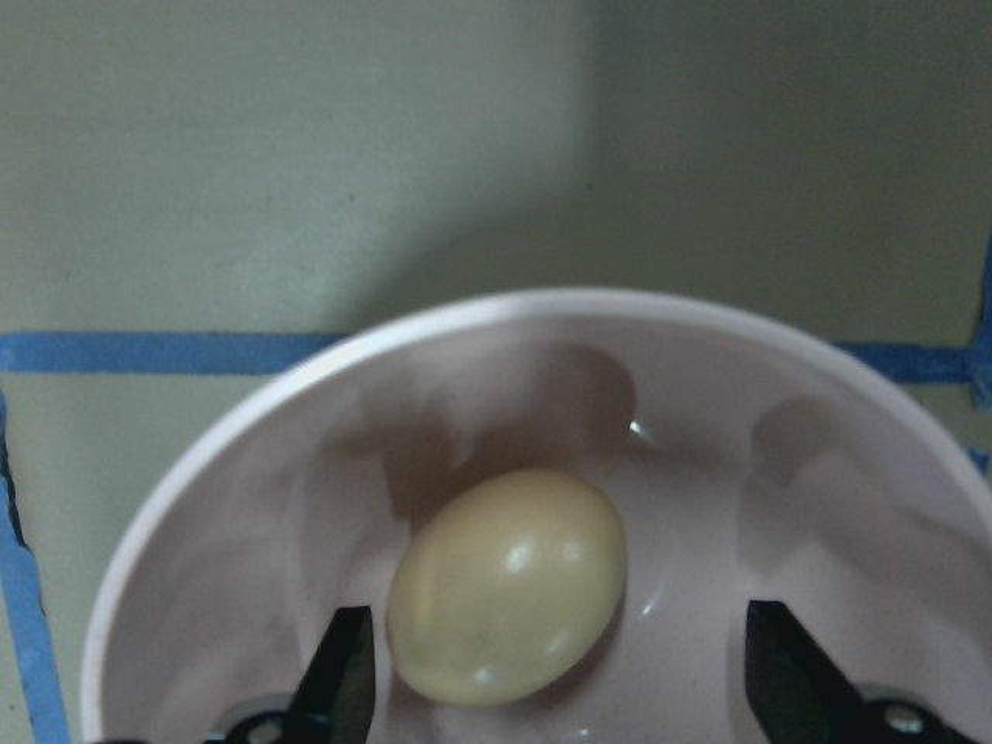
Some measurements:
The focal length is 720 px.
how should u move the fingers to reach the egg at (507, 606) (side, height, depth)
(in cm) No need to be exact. left by 1cm / up by 1cm / back by 2cm
